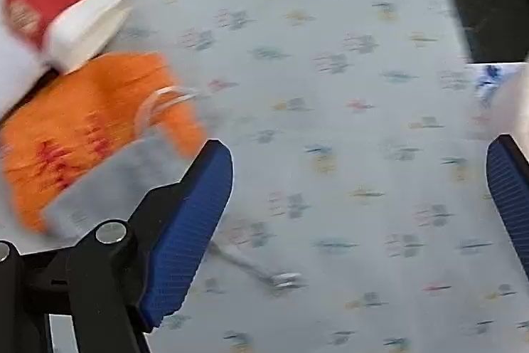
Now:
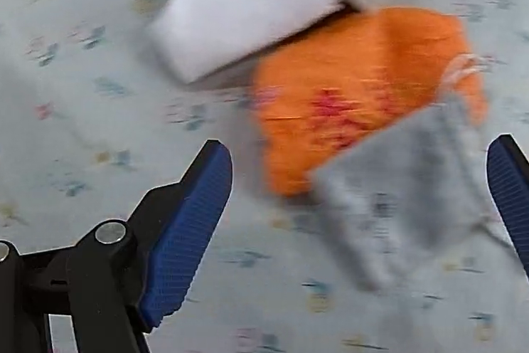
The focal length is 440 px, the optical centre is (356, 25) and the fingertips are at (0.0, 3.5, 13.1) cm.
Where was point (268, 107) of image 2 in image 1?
[7, 160]
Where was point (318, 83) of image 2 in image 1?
[39, 136]
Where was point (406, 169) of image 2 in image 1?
[118, 201]
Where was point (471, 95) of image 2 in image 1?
[176, 126]
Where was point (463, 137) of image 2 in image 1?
[169, 167]
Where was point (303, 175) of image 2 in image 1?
[38, 214]
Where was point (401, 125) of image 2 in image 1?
[108, 163]
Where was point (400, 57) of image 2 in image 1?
[109, 101]
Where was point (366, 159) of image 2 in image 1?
[83, 195]
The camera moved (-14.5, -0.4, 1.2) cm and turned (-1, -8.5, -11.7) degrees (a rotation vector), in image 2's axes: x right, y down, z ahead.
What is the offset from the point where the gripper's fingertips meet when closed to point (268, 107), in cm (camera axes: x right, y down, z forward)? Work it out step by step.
In image 1: (7, 160)
Lens distortion: too large to triangulate
Depth ≈ 20.5 cm
Right of the camera = (x − centre x) × depth / focal length = (268 − 356) × 20.5 / 440 = -4.1 cm
Down from the camera = (y − centre y) × depth / focal length = (107 − 25) × 20.5 / 440 = 3.8 cm
From the fingertips = (right, down, depth) − fingertips = (-4.1, 3.8, 20.5) − (0.0, 3.5, 13.1) = (-4.1, 0.3, 7.4) cm
If I closed now, would that point be between the fingertips? no
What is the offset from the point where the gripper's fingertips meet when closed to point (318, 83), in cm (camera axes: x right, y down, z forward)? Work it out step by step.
In image 1: (39, 136)
Lens distortion: too large to triangulate
Depth ≈ 21.7 cm
Right of the camera = (x − centre x) × depth / focal length = (318 − 356) × 21.7 / 440 = -1.9 cm
Down from the camera = (y − centre y) × depth / focal length = (83 − 25) × 21.7 / 440 = 2.9 cm
From the fingertips = (right, down, depth) − fingertips = (-1.9, 2.9, 21.7) − (0.0, 3.5, 13.1) = (-1.9, -0.6, 8.6) cm
If I closed now, would that point be between the fingertips? no
